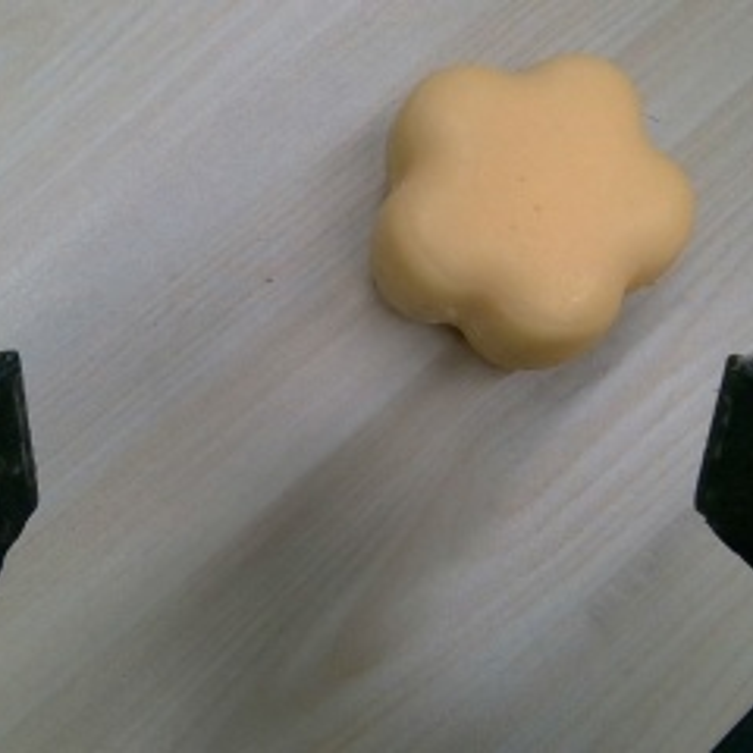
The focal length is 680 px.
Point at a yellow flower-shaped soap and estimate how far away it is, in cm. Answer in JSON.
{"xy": [538, 205], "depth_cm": 13.1}
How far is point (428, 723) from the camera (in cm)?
15.0
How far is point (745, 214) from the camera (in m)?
0.170
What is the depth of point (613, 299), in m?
0.131
